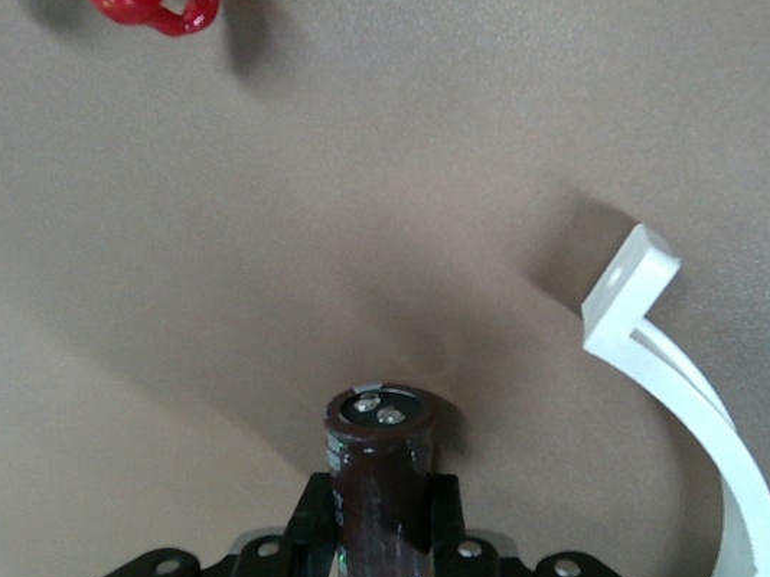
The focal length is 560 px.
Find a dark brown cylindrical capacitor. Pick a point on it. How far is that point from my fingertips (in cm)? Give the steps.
Where the fingertips would meet: pixel (381, 526), depth ~ 16.4 cm
Dark brown cylindrical capacitor: pixel (382, 496), depth ~ 13.8 cm
Ahead = object depth - fingertip depth = 13.8 - 16.4 = -2.6 cm
Right of the fingertips ~ 0.2 cm
Down from the fingertips ~ -1.7 cm
Distance = sqrt(ahead**2 + right**2 + down**2) = sqrt((-2.6)**2 + 0.2**2 + (-1.7)**2) = 3.1 cm
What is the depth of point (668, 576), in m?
0.163
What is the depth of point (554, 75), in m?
0.127
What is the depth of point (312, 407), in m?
0.170
